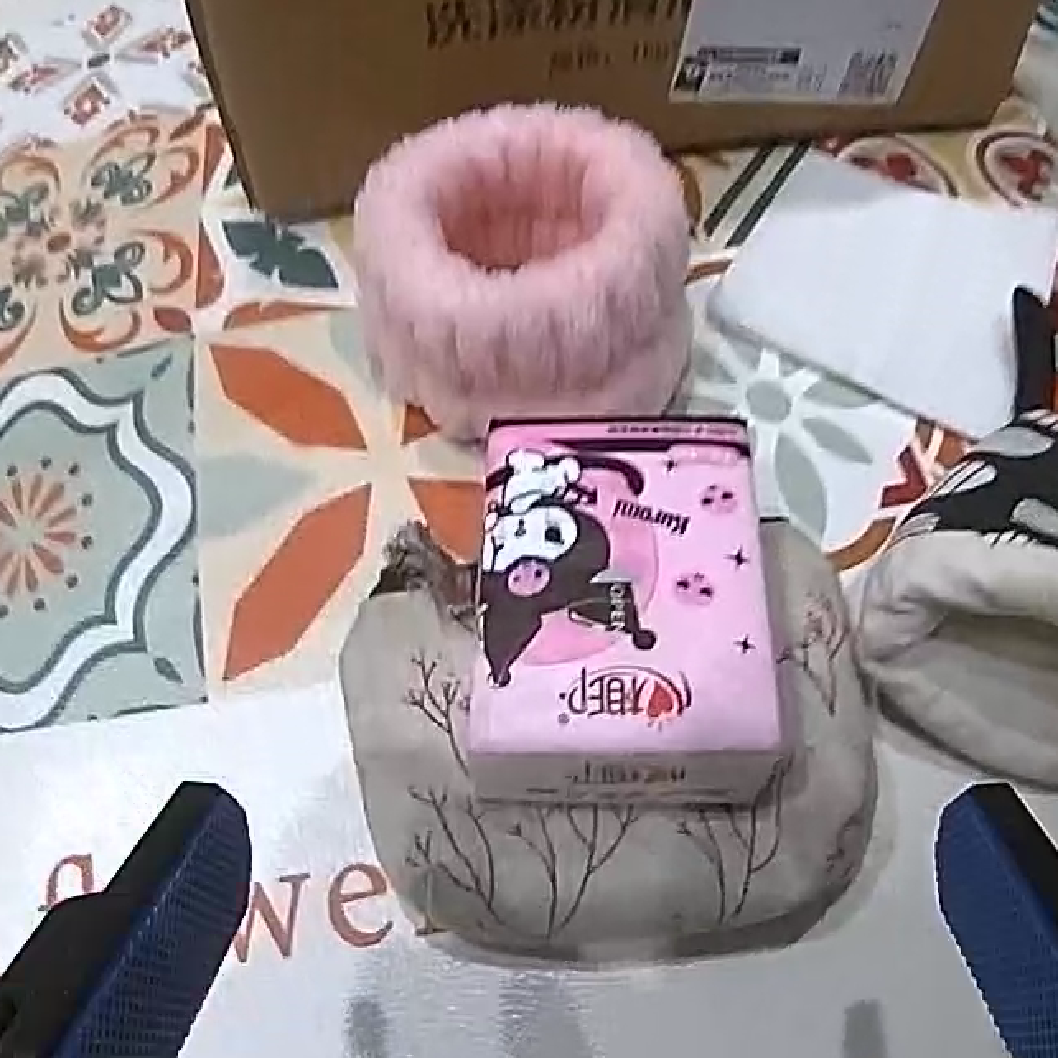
20 mm wide hole, the pink tissue pack pass or not no
